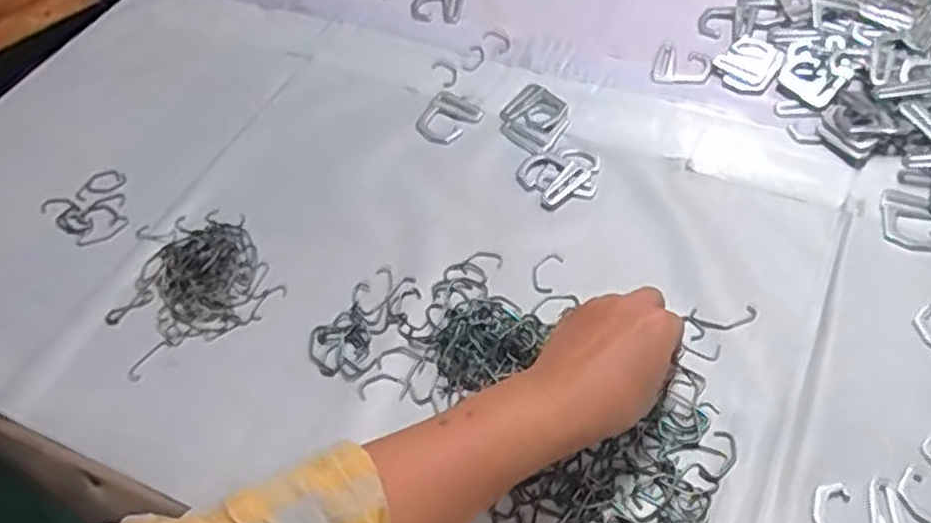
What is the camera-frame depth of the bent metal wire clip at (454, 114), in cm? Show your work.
Opposite edges: (464, 98), (433, 143)
Real span parallel to the image plane ≈ 4.8 cm
Span in pixels = sqrt((464 - 433)^2 + (143 - 98)^2) = 55 px
Focal length ≈ 730 px
Distance = focal length * real span / span in pixels = 730 * 4.8 / 55 = 63.7 cm
